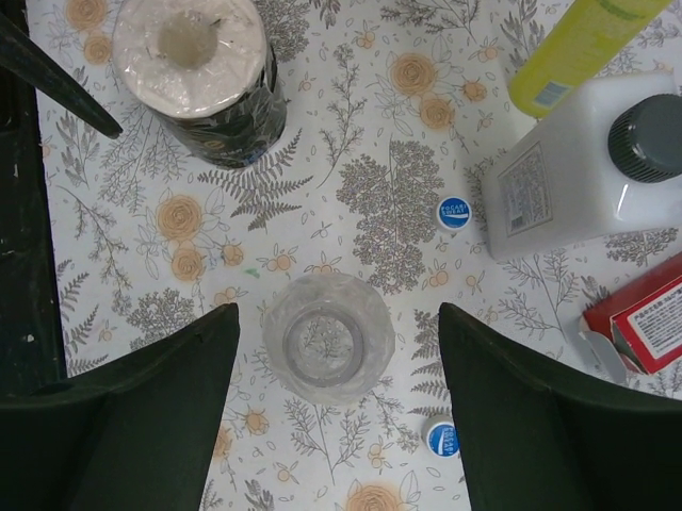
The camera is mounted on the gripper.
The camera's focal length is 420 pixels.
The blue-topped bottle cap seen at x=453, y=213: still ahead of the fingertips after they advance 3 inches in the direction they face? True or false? True.
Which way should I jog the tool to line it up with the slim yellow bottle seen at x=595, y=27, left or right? Right.
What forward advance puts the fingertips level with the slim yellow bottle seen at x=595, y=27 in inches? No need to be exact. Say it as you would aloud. Seven inches.
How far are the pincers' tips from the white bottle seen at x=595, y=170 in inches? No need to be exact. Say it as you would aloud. Six inches.
